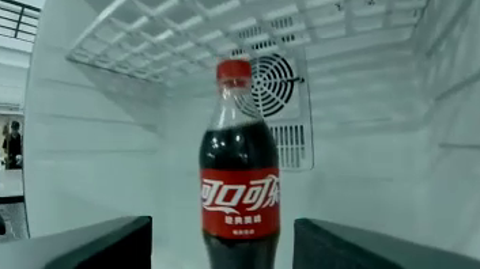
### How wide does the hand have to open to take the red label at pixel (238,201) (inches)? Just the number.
2.2

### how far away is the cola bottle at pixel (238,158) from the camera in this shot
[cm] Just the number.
13.6

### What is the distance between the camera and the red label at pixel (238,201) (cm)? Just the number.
13.1

